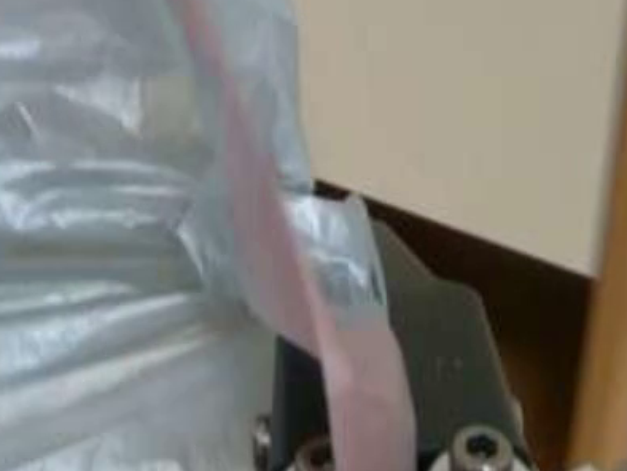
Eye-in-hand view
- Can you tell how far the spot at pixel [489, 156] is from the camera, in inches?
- Approximately 13.0 in.
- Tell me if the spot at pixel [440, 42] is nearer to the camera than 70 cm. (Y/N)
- Y.
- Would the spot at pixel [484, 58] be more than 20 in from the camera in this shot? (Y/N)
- N.
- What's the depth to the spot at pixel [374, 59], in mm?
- Approximately 340 mm.
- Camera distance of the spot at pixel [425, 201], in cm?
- Approximately 35.6 cm.
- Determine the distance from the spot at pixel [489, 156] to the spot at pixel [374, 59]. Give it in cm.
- Approximately 5.9 cm.
